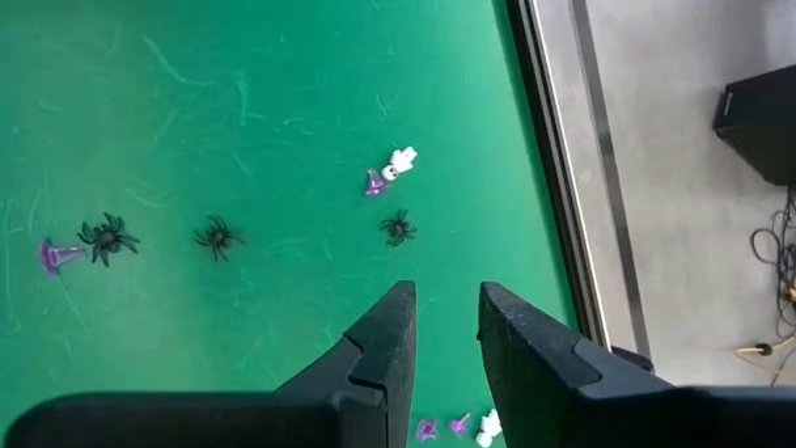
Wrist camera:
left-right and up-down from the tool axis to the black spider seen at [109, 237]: 21.7 cm to the left, 4.7 cm down.
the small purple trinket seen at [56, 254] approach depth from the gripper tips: 15.2 cm.
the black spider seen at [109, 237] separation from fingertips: 27.8 cm.
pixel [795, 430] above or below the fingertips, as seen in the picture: Below.
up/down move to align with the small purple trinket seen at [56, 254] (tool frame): 5.3 cm down.
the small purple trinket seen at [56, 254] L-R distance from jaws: 24.2 cm to the left.
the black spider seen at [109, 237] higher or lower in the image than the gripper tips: Higher.
